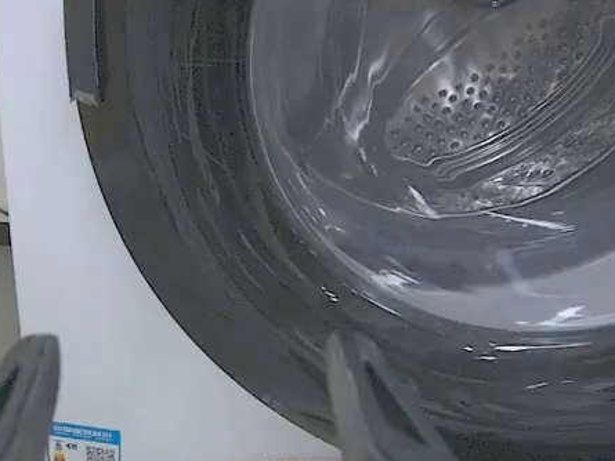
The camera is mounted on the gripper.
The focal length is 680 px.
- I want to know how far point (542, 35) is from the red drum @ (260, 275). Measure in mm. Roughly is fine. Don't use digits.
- can't see any red drum
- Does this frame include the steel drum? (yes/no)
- yes
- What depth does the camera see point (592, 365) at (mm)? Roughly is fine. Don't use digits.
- four hundred seventy-two millimetres
